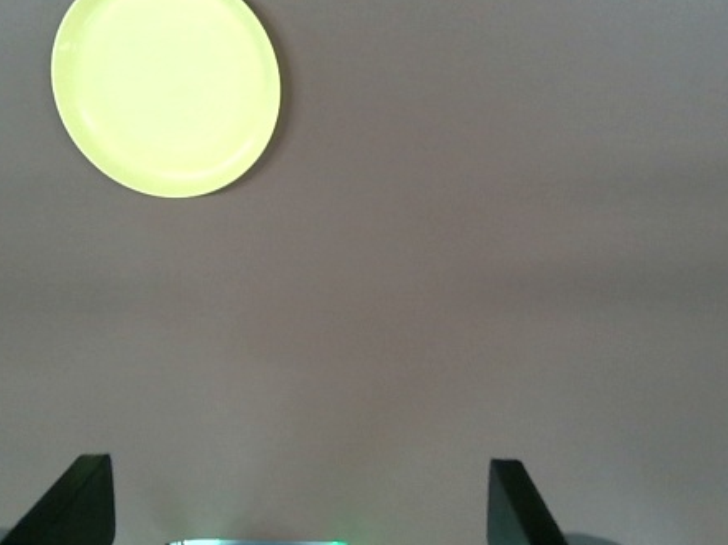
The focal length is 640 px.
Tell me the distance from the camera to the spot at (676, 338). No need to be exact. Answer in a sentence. The spot at (676, 338) lies at roughly 61 cm from the camera.
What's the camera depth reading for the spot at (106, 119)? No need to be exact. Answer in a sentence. The spot at (106, 119) sits 53 cm from the camera.
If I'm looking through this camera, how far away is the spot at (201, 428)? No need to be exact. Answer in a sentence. The range from the camera to the spot at (201, 428) is 65 cm.
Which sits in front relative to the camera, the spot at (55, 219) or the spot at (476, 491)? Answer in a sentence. Of the spot at (476, 491) and the spot at (55, 219), the one nearer the lens is the spot at (55, 219).
